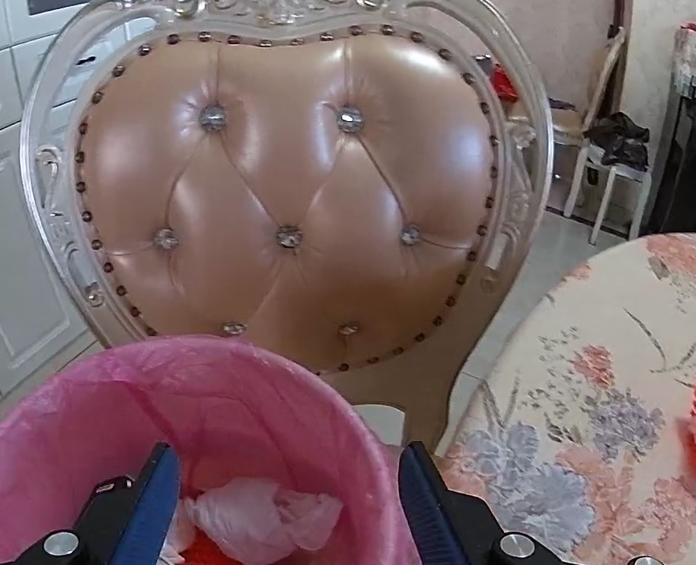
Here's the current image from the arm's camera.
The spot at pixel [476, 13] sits 15.8 inches from the camera.
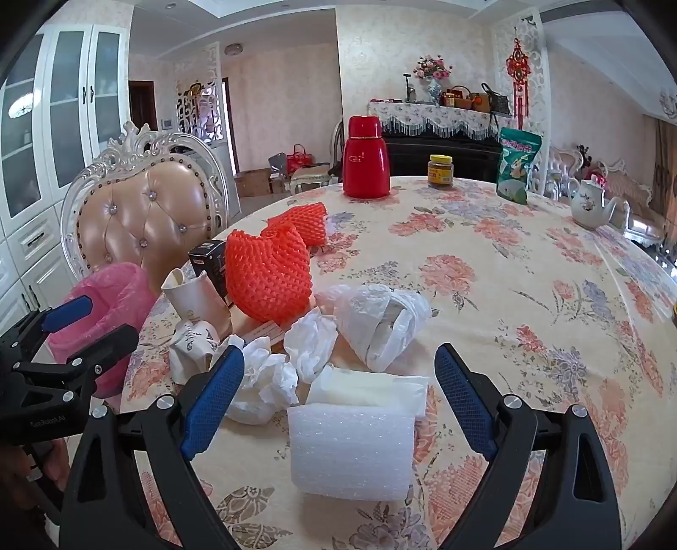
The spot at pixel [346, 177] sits 27.5 inches from the camera.
